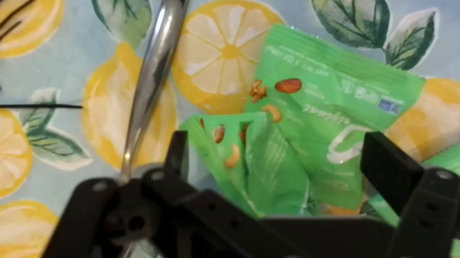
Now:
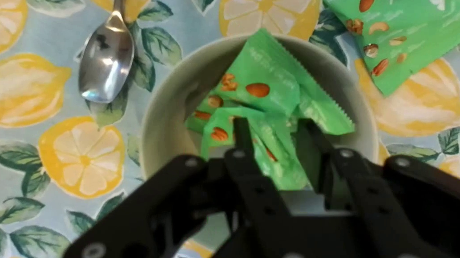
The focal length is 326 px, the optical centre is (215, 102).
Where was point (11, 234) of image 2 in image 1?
out of view
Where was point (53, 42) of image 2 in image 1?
[56, 193]
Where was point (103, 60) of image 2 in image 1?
hidden
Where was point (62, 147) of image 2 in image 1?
out of view
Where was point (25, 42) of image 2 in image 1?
[28, 189]
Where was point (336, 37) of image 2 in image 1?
hidden
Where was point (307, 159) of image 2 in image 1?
on the gripper
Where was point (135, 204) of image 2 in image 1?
on the gripper
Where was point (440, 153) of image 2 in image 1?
out of view
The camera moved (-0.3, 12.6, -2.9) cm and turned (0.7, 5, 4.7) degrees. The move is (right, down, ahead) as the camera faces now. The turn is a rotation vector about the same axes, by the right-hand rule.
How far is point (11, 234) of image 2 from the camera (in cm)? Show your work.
Same point in image 1: out of view, so can't triangulate
Depth ≈ 28.5 cm
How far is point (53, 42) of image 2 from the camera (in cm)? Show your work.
Same point in image 1: (56, 193)
Lens distortion: small
With the camera's turn undone = (56, 193) rotated by (-0.7, -5, -4.7) degrees = (27, 216)
Shift in y = 216 − 42 = 174 px
Pixels from centre = 216 − 102 = 114 px
Depth = (focal length × move down − pixels from centre × move ahead) ÷ shift = (326 × 12.6 − 114 × (-2.9)) ÷ 174 = (4107.6 − (-330.6)) ÷ 174 = 4438.2 ÷ 174 = 25.5 cm
